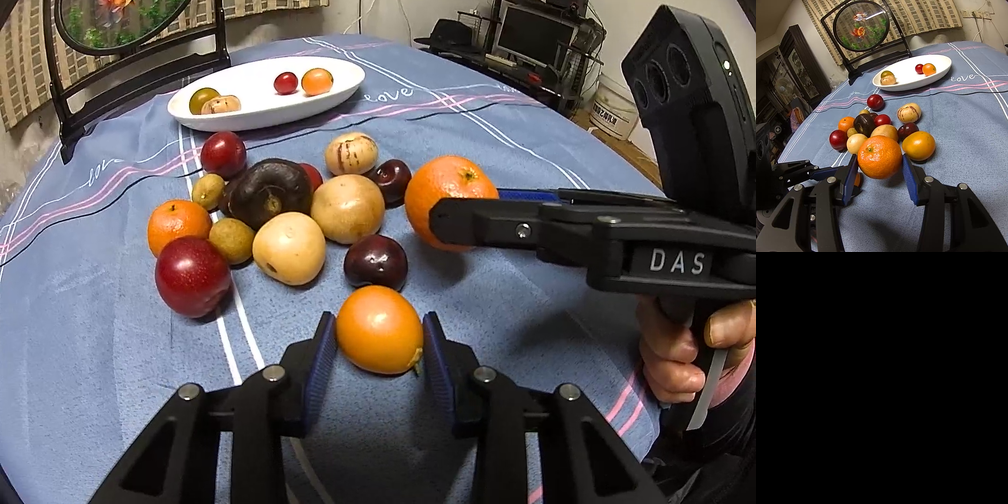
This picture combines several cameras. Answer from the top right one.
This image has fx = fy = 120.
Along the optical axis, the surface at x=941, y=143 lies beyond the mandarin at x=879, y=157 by 4.5 centimetres.
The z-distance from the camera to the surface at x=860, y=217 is 11.5 centimetres.
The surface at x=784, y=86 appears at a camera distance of 153.7 centimetres.
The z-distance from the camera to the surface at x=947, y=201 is 6.1 centimetres.
